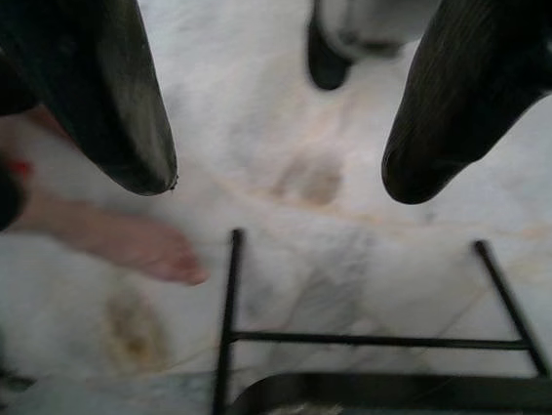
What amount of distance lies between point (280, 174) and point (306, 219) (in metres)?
0.085

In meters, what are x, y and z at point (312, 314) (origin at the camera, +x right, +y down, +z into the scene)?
(0.060, 0.177, 0.656)

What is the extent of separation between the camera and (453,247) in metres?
0.656

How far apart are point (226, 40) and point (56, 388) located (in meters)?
0.807

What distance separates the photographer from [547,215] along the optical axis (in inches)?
25.71

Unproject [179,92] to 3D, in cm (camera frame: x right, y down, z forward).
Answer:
(-15.6, -18.7, 64.4)

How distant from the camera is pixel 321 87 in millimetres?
613

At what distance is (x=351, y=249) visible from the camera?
25.84 inches

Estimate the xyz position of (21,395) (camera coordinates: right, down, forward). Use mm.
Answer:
(-562, 416, 870)

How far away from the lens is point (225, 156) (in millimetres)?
644

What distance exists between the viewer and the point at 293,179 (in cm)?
64.7

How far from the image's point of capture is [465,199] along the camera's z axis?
0.657 m

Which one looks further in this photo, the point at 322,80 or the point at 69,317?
the point at 69,317

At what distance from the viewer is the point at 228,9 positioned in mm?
642

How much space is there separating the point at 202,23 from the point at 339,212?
0.377 metres

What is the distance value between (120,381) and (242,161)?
0.552m

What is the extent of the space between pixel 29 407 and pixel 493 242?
0.999 m

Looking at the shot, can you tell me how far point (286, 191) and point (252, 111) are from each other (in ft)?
0.464

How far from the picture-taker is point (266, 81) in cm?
64.7
